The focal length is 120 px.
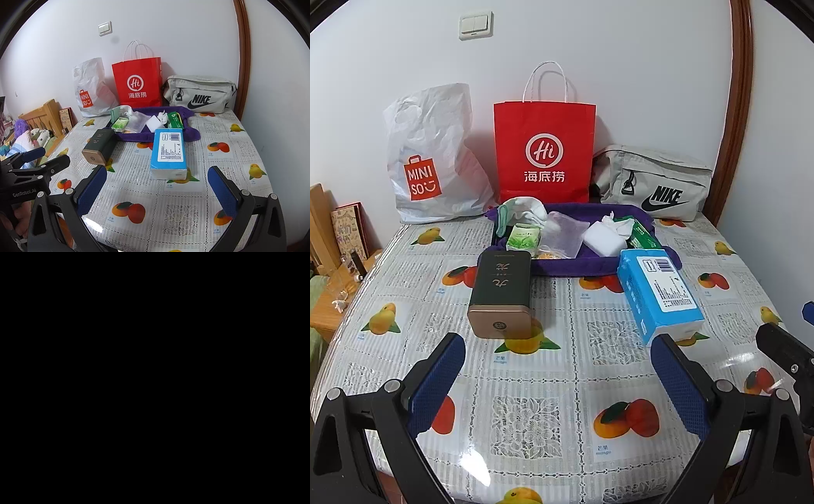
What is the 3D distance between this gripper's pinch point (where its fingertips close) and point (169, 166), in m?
0.155

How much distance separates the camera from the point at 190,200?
0.817 feet

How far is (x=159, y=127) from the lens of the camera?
0.427 meters

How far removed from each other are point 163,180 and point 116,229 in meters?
0.183

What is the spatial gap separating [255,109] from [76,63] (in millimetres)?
1185

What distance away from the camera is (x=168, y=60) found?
0.575 metres

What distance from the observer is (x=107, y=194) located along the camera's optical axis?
27.4cm

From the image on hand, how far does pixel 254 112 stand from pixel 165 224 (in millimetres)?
686

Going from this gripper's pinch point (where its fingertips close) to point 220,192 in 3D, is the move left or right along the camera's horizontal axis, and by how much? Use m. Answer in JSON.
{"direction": "right", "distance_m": 0.051}

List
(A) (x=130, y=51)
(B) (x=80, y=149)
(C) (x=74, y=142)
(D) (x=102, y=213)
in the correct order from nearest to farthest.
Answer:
(D) (x=102, y=213) → (B) (x=80, y=149) → (C) (x=74, y=142) → (A) (x=130, y=51)

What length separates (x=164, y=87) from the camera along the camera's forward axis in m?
0.623

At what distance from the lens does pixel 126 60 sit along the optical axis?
1.941 ft

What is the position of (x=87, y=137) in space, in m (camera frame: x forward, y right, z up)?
(0.486, -0.327, -0.026)

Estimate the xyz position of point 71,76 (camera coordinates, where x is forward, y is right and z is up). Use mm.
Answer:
(654, -655, 417)

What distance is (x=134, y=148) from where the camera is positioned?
0.415 m

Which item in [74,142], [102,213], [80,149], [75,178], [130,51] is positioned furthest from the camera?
[130,51]

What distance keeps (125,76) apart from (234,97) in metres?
0.675

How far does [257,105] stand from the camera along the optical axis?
468mm

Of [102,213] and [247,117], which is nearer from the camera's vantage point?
[102,213]

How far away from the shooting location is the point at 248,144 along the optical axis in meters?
0.370

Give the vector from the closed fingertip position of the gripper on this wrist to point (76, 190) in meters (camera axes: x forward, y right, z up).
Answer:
(-0.065, -0.061, -0.007)

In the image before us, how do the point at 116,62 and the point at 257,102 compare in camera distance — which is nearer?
the point at 257,102

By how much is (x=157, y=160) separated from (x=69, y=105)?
3.166ft

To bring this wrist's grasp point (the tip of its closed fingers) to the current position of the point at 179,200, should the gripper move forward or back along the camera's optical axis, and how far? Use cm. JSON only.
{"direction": "forward", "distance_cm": 12.4}

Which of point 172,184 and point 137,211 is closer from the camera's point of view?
point 137,211

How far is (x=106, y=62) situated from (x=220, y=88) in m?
0.673

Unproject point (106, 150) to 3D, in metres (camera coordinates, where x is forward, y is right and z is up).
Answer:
(0.360, -0.166, -0.062)
